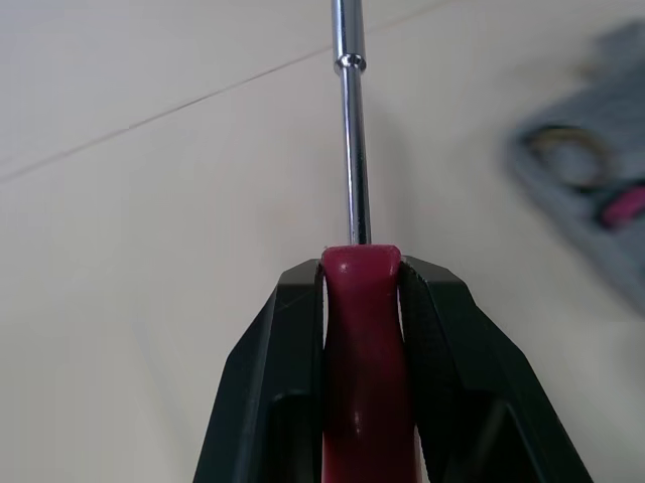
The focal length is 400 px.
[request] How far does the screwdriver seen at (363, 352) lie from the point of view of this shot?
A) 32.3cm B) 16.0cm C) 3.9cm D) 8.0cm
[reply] D
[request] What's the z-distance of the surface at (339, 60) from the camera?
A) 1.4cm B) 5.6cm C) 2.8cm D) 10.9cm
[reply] D
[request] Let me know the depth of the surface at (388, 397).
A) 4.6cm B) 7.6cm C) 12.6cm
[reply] B
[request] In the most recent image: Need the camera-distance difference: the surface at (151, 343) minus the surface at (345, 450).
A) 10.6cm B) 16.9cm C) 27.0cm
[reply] A
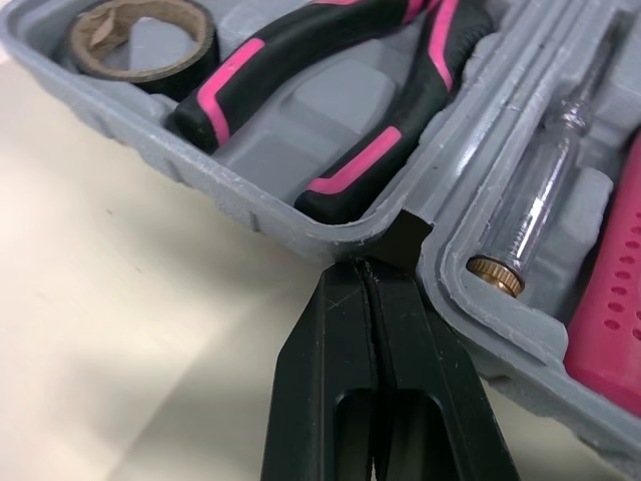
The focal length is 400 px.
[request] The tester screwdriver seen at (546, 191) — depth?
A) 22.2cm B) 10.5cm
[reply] B
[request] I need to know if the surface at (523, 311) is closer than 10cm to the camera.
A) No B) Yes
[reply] B
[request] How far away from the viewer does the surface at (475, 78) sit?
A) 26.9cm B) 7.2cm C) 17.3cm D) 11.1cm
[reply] D
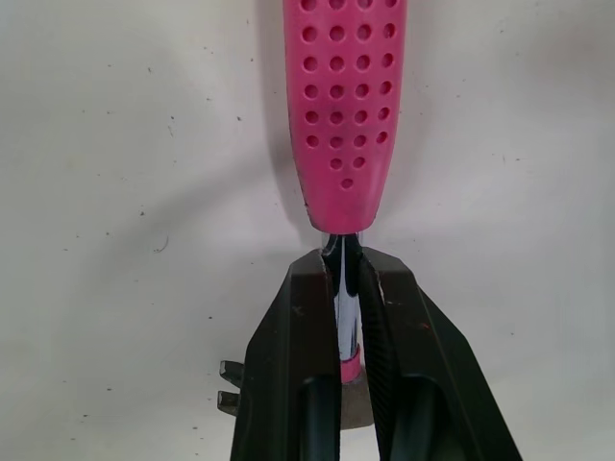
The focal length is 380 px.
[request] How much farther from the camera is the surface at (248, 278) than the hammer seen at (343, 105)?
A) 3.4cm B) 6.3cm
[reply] A
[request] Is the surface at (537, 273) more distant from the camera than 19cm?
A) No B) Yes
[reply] A
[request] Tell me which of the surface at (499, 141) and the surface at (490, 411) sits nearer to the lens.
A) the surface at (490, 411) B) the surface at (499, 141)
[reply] A
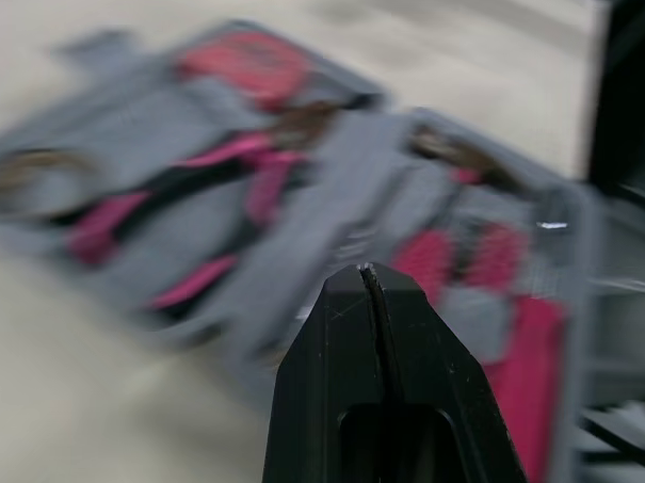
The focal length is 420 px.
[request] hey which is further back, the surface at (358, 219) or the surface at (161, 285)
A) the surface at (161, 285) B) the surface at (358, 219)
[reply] B
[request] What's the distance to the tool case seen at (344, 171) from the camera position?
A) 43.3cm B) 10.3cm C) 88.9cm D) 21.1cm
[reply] D
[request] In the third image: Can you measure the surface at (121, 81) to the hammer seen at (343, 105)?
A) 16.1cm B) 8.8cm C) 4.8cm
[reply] C
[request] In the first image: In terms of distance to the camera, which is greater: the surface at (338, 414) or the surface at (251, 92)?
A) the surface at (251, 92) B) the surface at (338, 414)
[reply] A
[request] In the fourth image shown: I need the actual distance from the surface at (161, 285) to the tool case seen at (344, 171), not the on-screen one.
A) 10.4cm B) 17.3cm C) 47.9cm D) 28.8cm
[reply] A
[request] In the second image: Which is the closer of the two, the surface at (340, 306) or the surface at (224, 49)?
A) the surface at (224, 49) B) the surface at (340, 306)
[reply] B
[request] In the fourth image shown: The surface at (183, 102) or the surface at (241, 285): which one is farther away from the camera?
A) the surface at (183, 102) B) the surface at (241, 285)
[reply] A
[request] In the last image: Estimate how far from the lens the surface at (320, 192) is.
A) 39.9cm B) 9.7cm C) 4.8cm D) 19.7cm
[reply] D
